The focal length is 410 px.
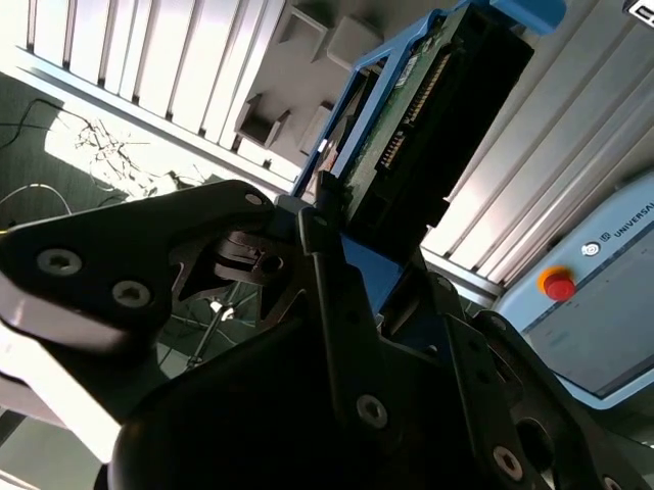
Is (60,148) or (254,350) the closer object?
(254,350)

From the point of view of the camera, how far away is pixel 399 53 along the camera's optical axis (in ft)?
0.529

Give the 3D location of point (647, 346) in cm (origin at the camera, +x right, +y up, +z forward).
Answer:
(38.4, -12.4, 47.8)

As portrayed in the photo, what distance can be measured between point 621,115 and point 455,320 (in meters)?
0.408

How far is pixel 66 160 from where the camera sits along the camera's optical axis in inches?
57.05

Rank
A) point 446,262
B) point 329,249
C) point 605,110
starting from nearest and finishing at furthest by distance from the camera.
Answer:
point 329,249 → point 605,110 → point 446,262

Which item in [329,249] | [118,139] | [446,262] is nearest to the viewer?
[329,249]

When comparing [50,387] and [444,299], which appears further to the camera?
[444,299]

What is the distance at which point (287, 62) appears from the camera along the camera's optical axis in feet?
1.291

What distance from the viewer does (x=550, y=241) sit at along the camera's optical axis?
1.522ft

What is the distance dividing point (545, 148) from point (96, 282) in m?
0.448

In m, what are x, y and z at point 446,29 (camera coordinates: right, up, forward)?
(0.037, 0.067, 0.125)

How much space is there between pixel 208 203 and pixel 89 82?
1.454 feet

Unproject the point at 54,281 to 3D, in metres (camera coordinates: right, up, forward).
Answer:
(-0.044, -0.006, 0.065)

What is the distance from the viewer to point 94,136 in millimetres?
1394

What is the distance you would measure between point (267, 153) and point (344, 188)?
1.058ft

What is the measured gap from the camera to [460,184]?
1.460 feet

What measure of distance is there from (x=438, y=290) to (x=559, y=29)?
1.187ft

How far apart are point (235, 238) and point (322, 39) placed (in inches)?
12.03

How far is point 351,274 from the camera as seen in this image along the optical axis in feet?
0.321

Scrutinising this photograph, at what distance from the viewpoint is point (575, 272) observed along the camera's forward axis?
436mm

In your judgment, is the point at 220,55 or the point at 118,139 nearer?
the point at 220,55

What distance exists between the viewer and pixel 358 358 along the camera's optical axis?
7.7 cm
